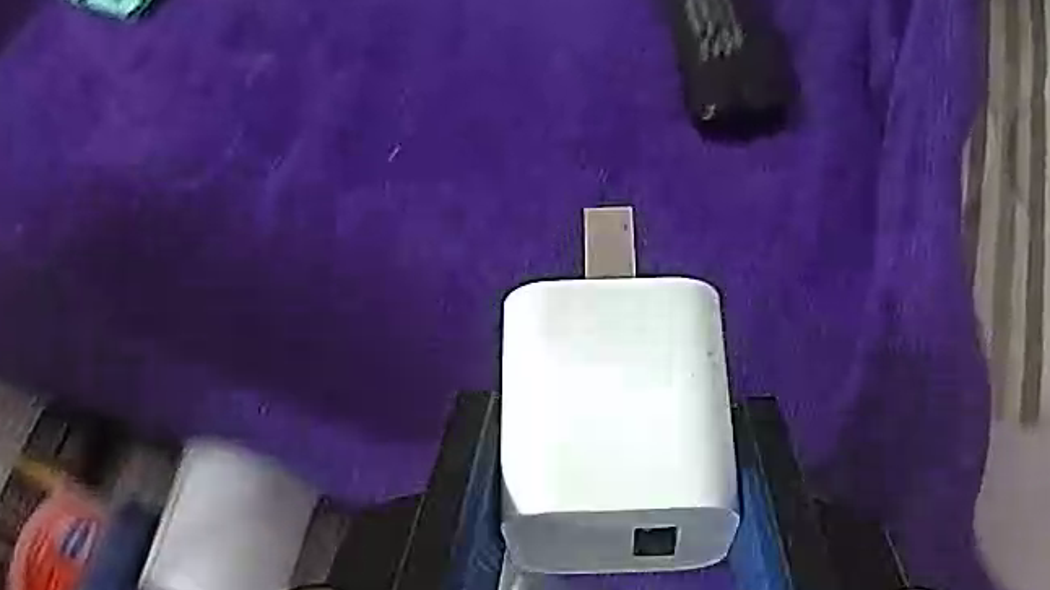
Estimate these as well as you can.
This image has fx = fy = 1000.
distance camera to the purple towel: 10 inches
grip width for the white USB charger: 1 inch
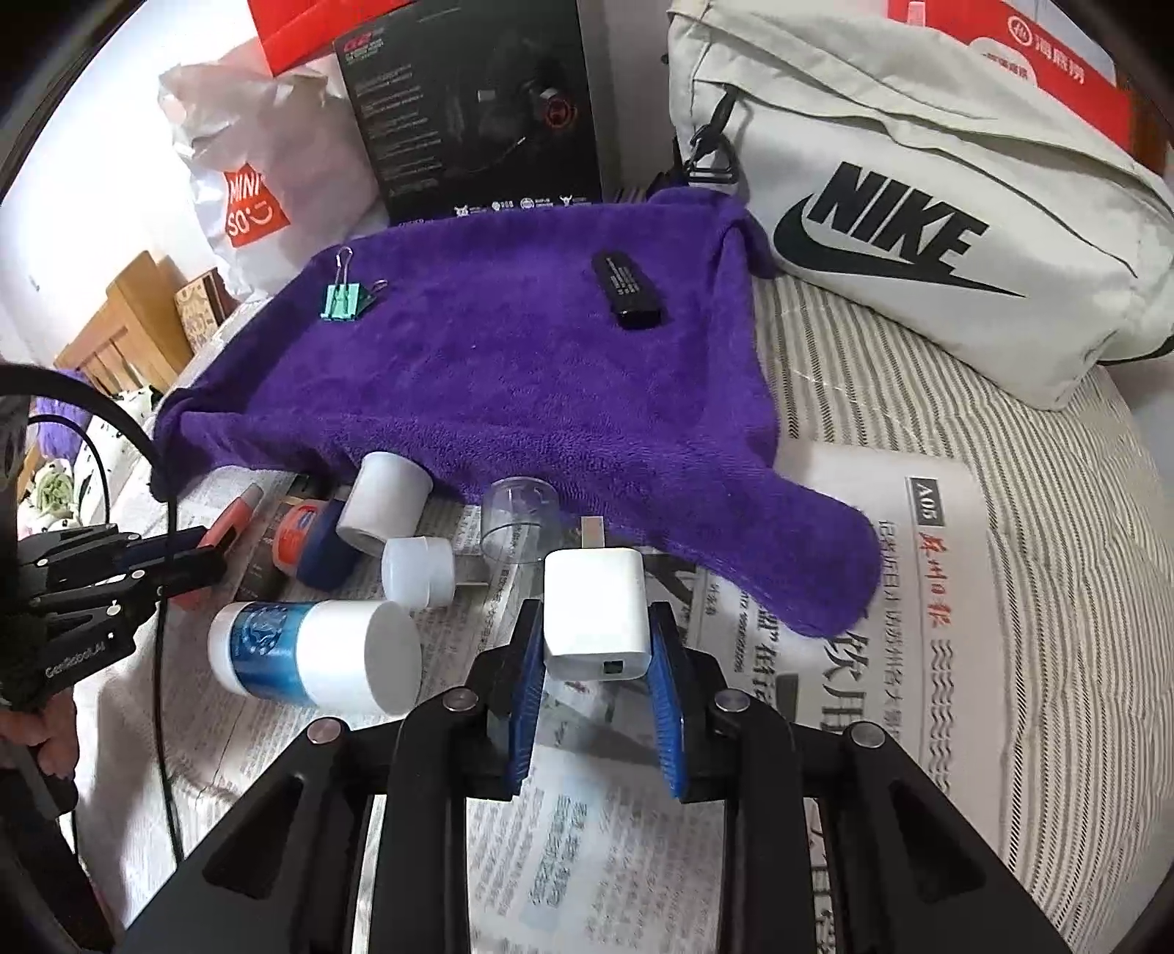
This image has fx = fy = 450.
distance camera to the white charger block located at 593,604: 4 inches
grip width for the white charger block located at 593,604: 1 inch
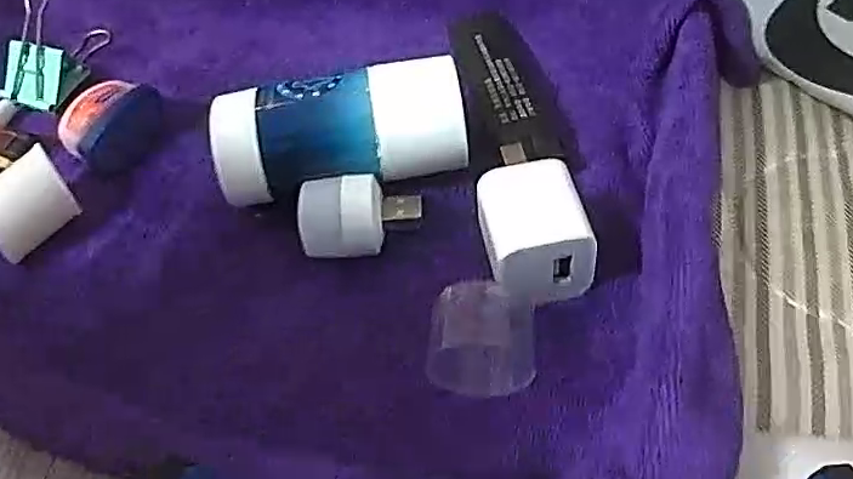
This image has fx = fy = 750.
distance camera to the white charger block located at 540,243: 7 inches
